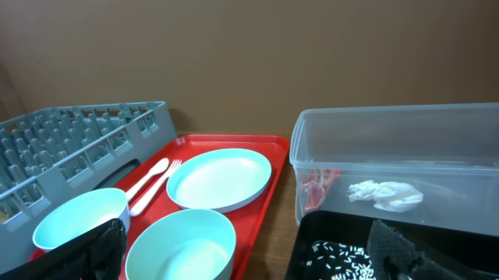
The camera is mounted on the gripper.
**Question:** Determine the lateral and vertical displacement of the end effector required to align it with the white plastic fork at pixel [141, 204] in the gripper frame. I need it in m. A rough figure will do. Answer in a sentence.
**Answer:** To center the white plastic fork at pixel [141, 204] on the tool axis, the gripper moves 0.18 metres left and 0.20 metres down.

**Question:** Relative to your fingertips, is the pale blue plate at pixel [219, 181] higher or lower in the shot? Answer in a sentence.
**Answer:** The pale blue plate at pixel [219, 181] is higher in the shot.

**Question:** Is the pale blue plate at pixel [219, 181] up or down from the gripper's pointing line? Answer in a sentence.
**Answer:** To aim directly at the pale blue plate at pixel [219, 181], the end effector must shift, in its own frame, down.

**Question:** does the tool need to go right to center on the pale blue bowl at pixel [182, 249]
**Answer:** no

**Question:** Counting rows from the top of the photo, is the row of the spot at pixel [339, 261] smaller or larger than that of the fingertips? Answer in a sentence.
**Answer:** The row number is larger for the spot at pixel [339, 261].

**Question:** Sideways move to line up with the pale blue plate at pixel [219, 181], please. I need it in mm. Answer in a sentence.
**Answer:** The side offset from the fingertips to the pale blue plate at pixel [219, 181] works out to 52 millimetres left.

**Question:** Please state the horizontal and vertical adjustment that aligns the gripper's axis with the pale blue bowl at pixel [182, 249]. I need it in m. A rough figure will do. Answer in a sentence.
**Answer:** The in-plane displacement from the gripper axis to the pale blue bowl at pixel [182, 249] amounts to 0.08 metres left and 0.19 metres down.

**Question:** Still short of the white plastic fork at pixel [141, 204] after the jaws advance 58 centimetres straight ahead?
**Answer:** no

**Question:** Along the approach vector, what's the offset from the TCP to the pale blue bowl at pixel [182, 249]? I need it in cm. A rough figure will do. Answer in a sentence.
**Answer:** The remaining forward travel before the fingers are even with the pale blue bowl at pixel [182, 249] is 16 centimetres.

